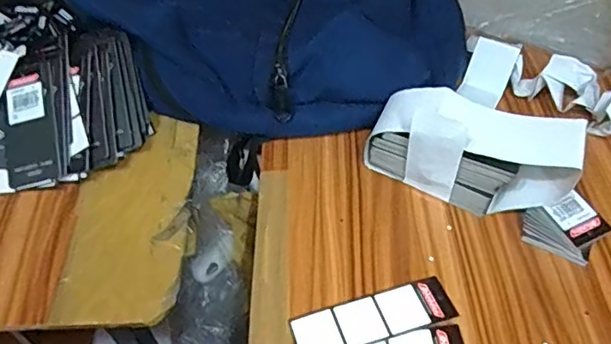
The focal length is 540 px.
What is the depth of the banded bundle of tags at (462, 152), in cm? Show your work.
Edges: (371, 130), (581, 177)
True size ≈ 17.6 cm
Size in pixels = √((581 − 371)² + (177 − 130)²) = 215 px
Depth = focal length × true size / size in pixels = 540 × 17.6 / 215 = 44.2 cm
